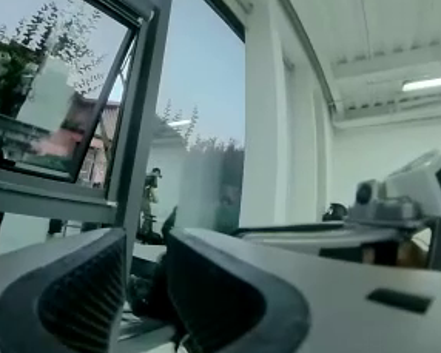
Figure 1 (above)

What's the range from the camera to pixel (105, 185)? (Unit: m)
about 0.74m
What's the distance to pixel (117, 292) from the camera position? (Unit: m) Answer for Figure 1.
about 0.10m
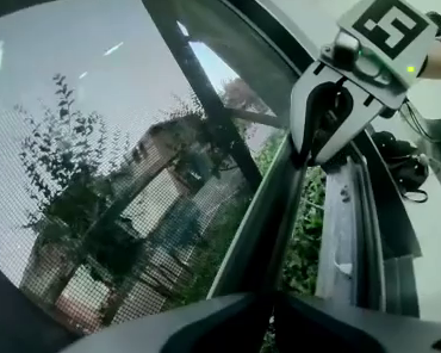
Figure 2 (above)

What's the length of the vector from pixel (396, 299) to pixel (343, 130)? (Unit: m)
about 0.87m
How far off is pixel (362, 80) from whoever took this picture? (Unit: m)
about 0.14m
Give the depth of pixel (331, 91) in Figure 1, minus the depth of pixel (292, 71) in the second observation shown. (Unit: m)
2.87m
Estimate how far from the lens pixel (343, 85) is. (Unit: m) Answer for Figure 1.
about 3.10m
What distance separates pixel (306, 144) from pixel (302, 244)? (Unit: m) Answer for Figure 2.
about 0.41m
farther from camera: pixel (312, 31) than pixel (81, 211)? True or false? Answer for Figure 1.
true
